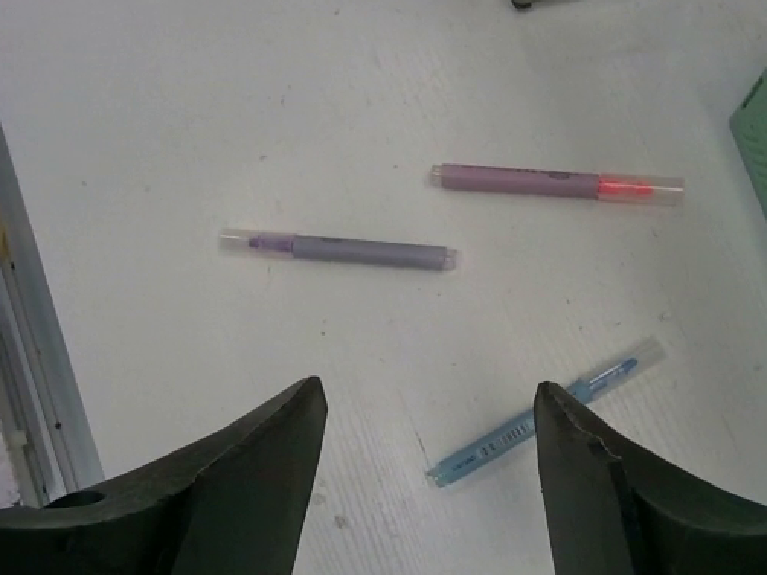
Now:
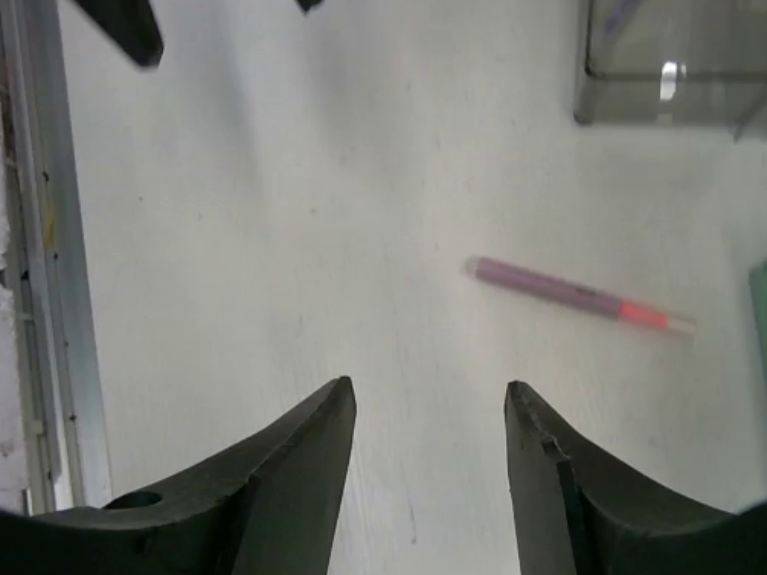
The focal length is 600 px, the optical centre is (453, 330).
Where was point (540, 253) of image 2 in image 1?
[504, 149]
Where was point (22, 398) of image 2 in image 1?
[0, 411]
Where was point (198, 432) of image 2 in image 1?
[185, 408]
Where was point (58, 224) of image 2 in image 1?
[8, 231]
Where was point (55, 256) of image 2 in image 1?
[12, 267]
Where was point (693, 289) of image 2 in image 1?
[672, 150]
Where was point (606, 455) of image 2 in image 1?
on the gripper
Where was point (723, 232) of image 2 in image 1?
[693, 85]
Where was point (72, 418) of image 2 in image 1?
[57, 426]
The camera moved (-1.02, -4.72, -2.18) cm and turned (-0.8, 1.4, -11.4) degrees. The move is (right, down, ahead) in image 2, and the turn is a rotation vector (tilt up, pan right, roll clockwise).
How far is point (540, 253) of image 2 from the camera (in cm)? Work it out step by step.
Match in image 1: (504, 149)
Lens distortion: small
Corrected for the turn = (504, 149) rotated by (0.8, -1.4, 11.4) degrees = (525, 153)
Shift in y = 153 - 253 = -100 px
Pixels from centre = 153 - 330 = -177 px
Depth = (focal length × move down - pixels from centre × move ahead) / shift = (600 × (-4.72) - (-177) × (-2.18)) / (-100) = (-2832 - 385.86) / (-100) = -3217.86 / (-100) = 32.2 cm
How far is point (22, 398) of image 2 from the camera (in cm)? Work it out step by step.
Match in image 1: (0, 411)
Lens distortion: small
Corrected for the turn = (0, 411) rotated by (0.8, -1.4, 11.4) degrees = (-29, 310)
Shift in y = 310 - 398 = -88 px
Pixels from centre = 310 - 330 = -20 px
Depth = (focal length × move down - pixels from centre × move ahead) / shift = (600 × (-4.72) - (-20) × (-2.18)) / (-88) = (-2832 - 43.6) / (-88) = -2875.6 / (-88) = 32.7 cm
